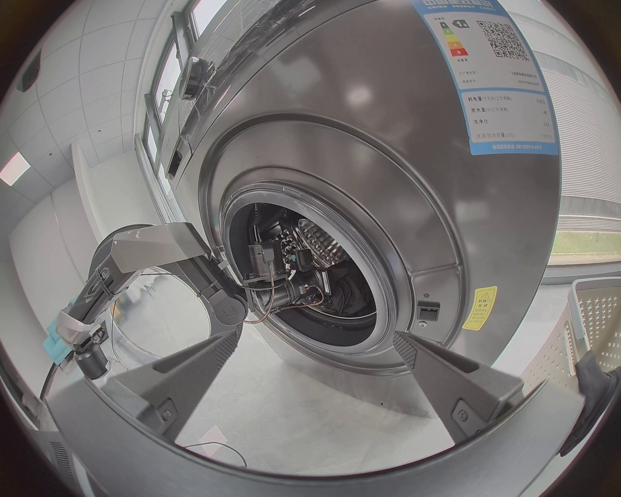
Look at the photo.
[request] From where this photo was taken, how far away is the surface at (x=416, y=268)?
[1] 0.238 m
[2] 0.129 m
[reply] 2
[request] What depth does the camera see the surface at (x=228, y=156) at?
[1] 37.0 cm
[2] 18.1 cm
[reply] 2
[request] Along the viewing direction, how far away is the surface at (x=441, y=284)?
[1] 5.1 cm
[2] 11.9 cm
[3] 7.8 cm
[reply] 2
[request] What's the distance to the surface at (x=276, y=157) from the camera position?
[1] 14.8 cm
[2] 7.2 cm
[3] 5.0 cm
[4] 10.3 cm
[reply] 1
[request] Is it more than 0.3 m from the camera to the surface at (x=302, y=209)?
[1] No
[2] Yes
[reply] 1
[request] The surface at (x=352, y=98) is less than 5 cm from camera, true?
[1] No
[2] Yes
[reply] 1
